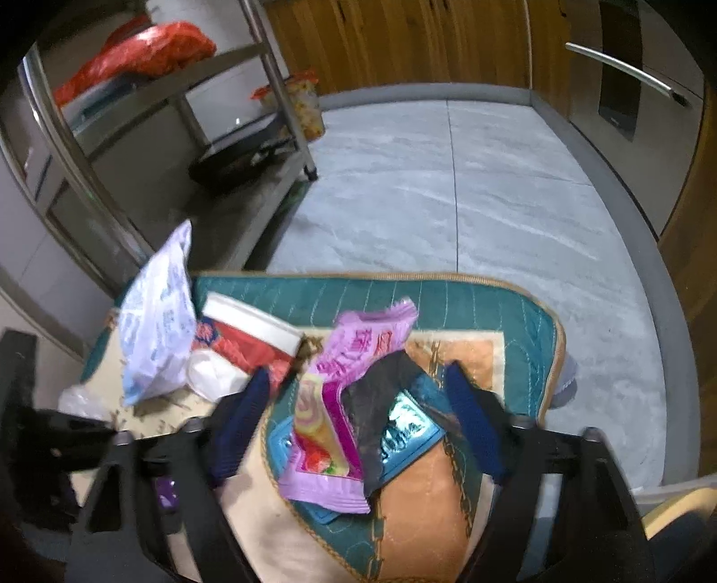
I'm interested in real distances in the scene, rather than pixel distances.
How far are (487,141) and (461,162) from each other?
19.9 cm

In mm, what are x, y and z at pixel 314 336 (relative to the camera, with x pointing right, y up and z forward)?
(-32, -28, 193)

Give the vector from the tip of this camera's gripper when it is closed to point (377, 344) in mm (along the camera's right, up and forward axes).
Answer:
(7, 14, -2)

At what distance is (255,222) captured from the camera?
1.780 ft

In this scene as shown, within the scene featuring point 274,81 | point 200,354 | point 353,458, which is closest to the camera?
point 353,458

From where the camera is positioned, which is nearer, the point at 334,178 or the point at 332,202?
the point at 332,202

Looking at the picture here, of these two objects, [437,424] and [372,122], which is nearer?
[437,424]

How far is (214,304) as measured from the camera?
0.19 meters

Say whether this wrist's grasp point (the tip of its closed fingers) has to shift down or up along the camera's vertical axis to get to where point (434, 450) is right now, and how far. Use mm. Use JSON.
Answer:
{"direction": "down", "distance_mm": 48}

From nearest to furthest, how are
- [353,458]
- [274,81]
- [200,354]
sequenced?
[353,458]
[200,354]
[274,81]

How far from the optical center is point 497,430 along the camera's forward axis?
0.226 feet

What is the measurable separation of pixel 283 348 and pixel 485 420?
0.434 ft

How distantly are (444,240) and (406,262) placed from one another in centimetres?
9.6

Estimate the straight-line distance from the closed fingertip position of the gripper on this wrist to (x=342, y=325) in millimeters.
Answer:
37

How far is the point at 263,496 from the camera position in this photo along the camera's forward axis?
0.13 metres

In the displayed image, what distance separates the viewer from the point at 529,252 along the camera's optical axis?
471mm

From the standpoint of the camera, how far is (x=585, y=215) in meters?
0.49

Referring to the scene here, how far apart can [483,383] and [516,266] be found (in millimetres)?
403

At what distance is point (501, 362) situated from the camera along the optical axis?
0.15 metres

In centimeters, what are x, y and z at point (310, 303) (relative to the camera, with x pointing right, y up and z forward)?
(-3.8, -0.6, 21.0)

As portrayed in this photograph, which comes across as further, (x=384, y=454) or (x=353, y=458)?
(x=384, y=454)

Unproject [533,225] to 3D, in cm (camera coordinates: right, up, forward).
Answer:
(38.4, 15.6, 50.8)

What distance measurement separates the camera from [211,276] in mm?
263

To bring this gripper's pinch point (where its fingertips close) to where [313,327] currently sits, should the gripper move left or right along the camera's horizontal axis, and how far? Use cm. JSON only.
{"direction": "left", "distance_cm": 3.5}

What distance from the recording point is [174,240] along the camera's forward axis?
0.823 feet

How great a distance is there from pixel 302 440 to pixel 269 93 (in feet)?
3.74

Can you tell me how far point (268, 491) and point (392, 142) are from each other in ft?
3.25
